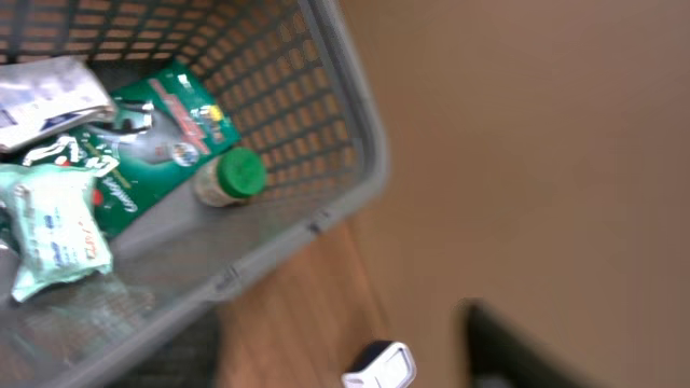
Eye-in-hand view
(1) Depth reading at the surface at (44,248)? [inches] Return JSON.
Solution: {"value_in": 12.4}
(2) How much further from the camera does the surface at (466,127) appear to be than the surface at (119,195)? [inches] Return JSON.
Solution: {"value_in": 7.4}
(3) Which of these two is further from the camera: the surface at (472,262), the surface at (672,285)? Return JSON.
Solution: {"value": "surface at (472,262)"}
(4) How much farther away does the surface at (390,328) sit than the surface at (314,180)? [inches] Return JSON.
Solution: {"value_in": 13.0}
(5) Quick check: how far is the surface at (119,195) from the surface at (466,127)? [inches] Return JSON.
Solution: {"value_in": 20.1}
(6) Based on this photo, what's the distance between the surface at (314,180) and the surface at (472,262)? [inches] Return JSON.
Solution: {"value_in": 14.4}
